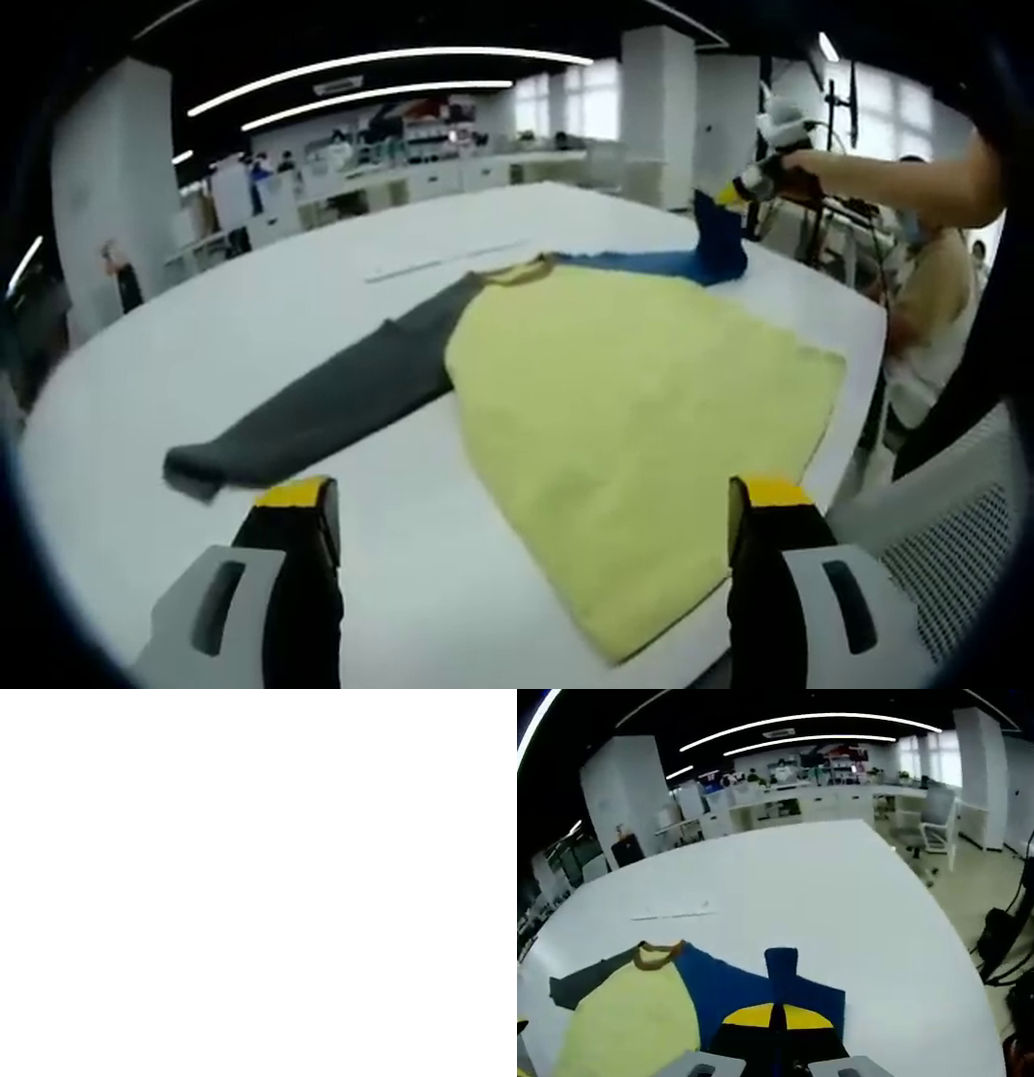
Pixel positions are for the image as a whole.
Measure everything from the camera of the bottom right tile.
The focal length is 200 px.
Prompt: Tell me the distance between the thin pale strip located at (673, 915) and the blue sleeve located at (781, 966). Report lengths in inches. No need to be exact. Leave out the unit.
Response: 16

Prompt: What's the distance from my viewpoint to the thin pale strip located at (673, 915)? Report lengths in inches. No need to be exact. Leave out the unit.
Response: 17

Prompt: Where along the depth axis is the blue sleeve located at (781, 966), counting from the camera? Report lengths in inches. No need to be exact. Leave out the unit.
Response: 5

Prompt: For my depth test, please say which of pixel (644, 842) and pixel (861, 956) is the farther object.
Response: pixel (644, 842)

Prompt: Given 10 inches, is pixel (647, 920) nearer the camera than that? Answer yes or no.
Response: no

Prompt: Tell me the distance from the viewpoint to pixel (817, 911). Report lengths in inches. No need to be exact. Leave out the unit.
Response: 14

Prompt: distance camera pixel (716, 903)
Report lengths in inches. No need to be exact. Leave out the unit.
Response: 18

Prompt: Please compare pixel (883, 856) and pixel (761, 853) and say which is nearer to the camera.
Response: pixel (883, 856)

